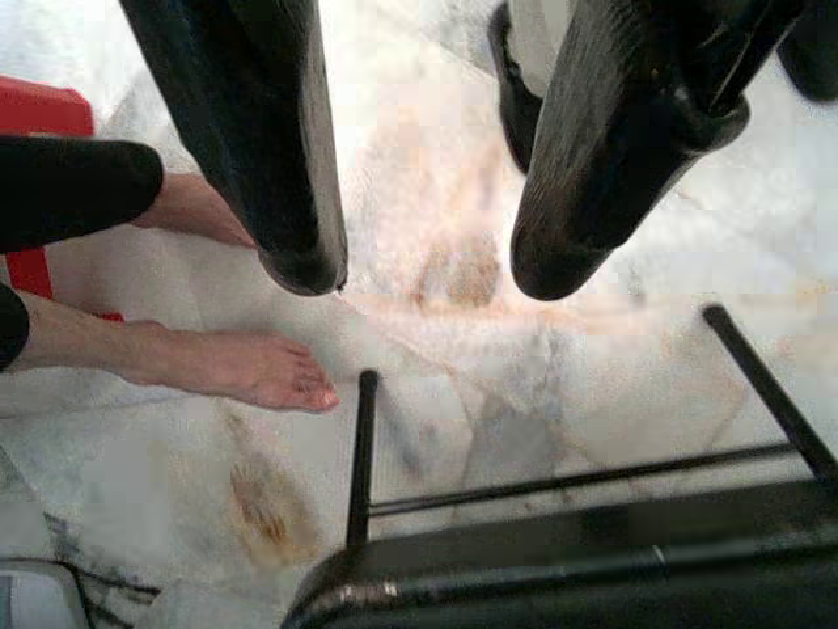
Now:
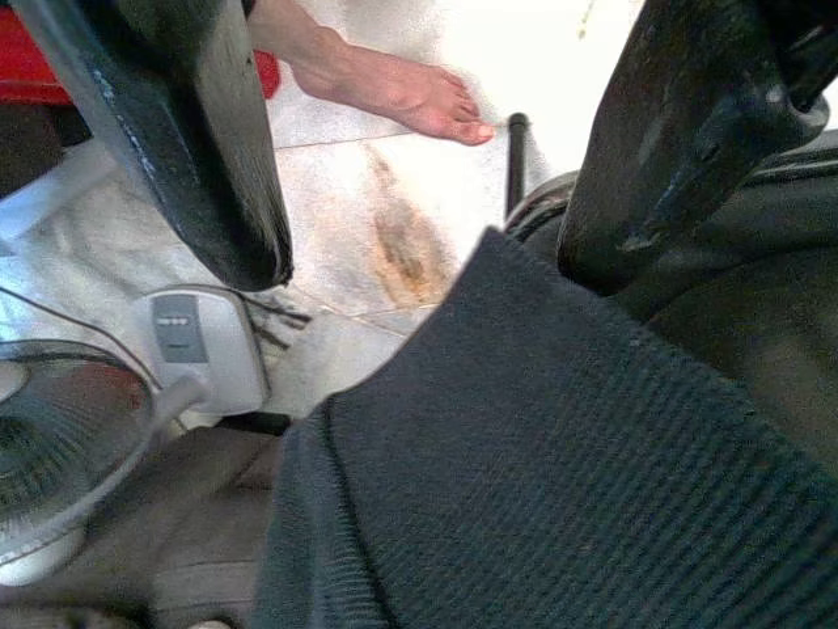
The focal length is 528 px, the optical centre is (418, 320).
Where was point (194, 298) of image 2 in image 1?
[11, 579]
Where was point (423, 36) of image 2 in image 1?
[269, 297]
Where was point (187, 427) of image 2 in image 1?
out of view
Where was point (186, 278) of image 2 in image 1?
[5, 551]
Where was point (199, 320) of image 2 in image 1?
[14, 605]
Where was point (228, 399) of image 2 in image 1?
out of view
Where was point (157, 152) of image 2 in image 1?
on the gripper
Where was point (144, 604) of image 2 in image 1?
out of view
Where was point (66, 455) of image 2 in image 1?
out of view
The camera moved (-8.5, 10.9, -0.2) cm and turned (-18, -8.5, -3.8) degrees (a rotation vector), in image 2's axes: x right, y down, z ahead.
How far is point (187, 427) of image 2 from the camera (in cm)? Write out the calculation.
In image 1: out of view, so can't triangulate
Depth ≈ 96.4 cm
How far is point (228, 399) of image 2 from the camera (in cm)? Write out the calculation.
In image 1: out of view, so can't triangulate
Depth ≈ 90.6 cm
